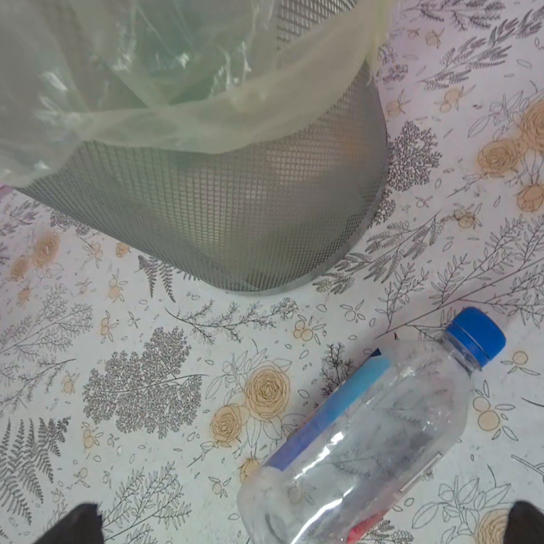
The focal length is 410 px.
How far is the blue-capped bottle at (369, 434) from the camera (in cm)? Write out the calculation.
True span ≈ 7.7 cm
Edge pixels: (331, 396), (415, 480)
Apparent span = √((415 − 331)² + (480 − 396)²) = 119 px
Depth = focal length × true span / apparent span = 410 × 7.7 / 119 = 26.5 cm
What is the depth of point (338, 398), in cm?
25.4
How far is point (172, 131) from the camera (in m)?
0.14
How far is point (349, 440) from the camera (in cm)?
29.1
